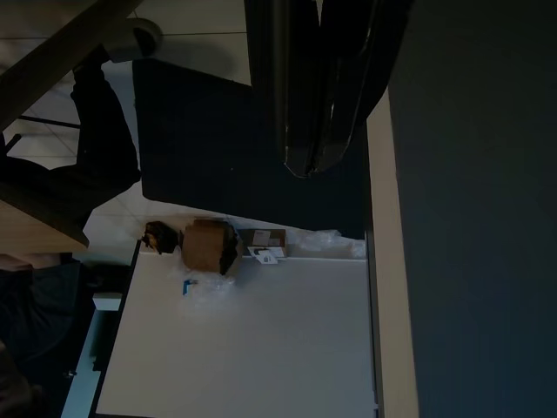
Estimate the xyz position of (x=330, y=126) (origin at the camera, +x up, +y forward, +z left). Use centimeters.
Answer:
(1.9, 7.6, -1.1)

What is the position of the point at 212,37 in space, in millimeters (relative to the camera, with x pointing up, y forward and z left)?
(466, 915, 178)

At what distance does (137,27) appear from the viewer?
902 millimetres

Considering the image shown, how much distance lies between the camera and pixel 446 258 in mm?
318

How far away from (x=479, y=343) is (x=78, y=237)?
535 millimetres

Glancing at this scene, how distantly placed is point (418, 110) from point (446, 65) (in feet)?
0.24

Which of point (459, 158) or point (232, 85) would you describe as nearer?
point (459, 158)

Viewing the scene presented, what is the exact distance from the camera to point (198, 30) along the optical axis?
89.9 centimetres

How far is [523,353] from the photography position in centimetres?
27.9

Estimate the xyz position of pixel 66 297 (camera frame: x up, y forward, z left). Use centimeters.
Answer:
(-26.3, 109.6, 67.7)

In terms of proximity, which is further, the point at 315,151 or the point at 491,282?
the point at 491,282

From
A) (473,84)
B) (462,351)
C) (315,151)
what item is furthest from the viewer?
(473,84)

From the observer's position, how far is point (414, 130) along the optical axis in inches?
14.93

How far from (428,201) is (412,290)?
3.60 inches

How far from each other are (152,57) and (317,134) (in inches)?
41.96

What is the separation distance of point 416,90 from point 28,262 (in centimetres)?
112.8

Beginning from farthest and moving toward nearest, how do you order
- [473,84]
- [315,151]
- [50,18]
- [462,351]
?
[50,18] > [473,84] > [462,351] > [315,151]

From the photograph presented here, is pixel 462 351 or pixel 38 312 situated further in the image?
pixel 38 312

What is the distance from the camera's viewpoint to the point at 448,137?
0.37 metres

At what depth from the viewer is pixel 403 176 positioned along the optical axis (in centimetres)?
35.8

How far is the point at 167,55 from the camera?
3.204ft

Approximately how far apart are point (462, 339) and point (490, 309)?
3.6 centimetres

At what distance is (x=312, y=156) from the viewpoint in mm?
87
